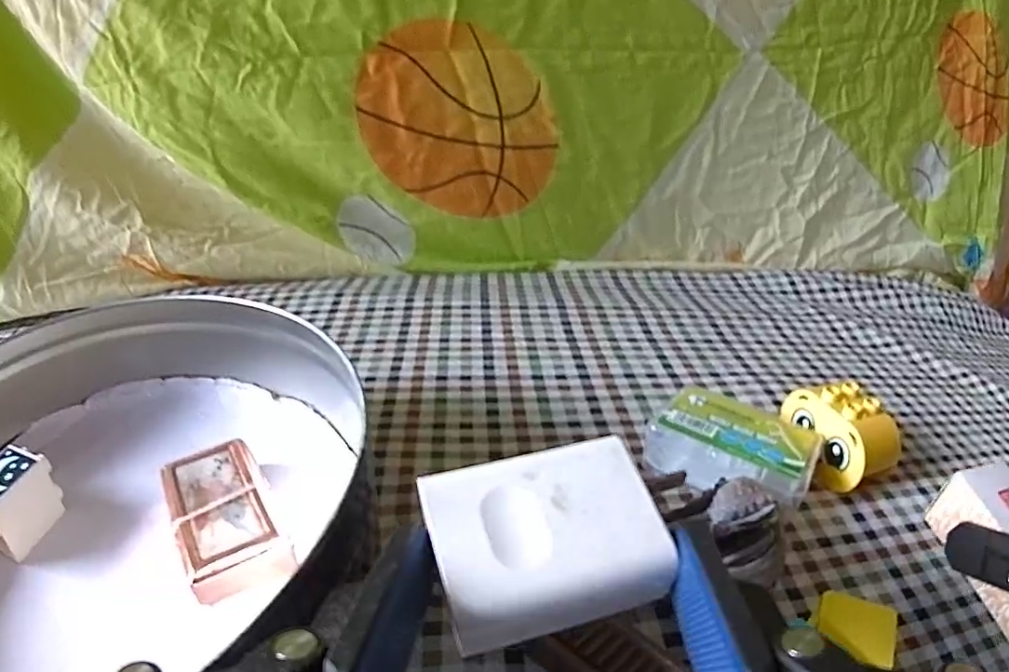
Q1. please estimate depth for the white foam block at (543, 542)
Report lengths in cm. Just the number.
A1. 10.9

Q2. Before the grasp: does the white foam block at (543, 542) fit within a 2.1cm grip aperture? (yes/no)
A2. no

